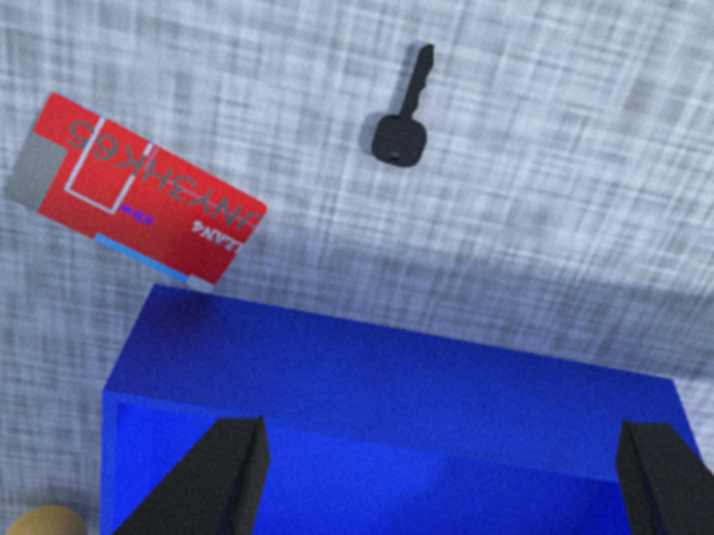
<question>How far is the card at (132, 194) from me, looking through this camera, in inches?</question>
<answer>11.5 in</answer>
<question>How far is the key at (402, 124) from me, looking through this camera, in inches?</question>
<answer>10.3 in</answer>
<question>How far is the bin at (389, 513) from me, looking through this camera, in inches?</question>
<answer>16.0 in</answer>
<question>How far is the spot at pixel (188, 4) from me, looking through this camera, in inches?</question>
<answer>9.6 in</answer>
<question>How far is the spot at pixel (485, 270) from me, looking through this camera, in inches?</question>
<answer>12.0 in</answer>
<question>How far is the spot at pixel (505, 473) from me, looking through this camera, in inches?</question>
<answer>14.9 in</answer>
